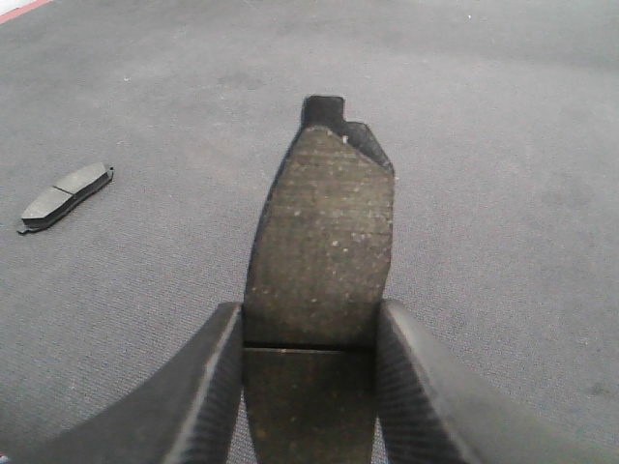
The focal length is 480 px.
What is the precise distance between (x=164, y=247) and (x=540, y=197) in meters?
0.376

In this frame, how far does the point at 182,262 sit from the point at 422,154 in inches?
11.58

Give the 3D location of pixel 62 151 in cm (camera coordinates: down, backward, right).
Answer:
(-7.7, -57.1, -29.2)

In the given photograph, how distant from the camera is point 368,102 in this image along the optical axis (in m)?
0.640

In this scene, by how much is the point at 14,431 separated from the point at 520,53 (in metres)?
0.785

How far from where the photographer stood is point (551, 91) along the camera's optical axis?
2.138ft

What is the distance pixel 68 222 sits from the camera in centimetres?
47.9

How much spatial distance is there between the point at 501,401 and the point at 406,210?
410 mm

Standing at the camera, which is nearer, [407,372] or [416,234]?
[407,372]

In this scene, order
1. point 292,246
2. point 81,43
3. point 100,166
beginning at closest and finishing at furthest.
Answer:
point 292,246, point 100,166, point 81,43

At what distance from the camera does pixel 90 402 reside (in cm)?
34.3

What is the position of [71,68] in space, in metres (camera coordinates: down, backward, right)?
(-0.227, -0.736, -0.363)

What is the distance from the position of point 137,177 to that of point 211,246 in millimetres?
146

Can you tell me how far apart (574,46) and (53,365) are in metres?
0.823

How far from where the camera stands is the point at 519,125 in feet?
1.942

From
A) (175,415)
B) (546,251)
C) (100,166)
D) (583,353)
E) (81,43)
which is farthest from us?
(81,43)

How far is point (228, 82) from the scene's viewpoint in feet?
2.273

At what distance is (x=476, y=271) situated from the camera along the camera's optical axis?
42.0 centimetres

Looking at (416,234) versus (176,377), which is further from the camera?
(416,234)

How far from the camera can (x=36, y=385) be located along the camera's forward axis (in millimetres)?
355

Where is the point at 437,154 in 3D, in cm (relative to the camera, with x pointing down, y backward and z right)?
(-7.2, -54.9, 14.8)

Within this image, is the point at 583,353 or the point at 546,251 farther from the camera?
the point at 546,251

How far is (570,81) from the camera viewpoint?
67.1cm
